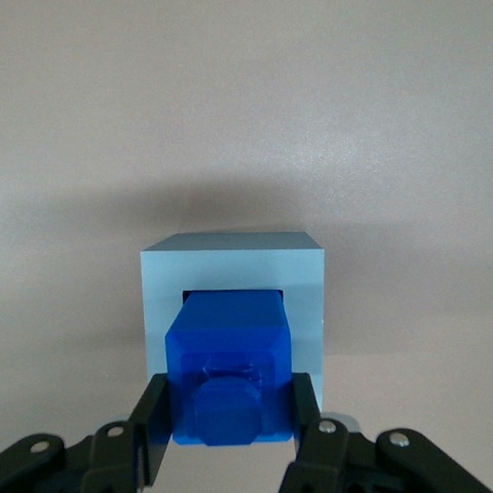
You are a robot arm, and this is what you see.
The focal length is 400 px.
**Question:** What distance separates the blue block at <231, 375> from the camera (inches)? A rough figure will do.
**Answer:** 5 inches

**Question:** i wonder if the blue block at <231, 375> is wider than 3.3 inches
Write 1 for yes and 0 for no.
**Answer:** 0

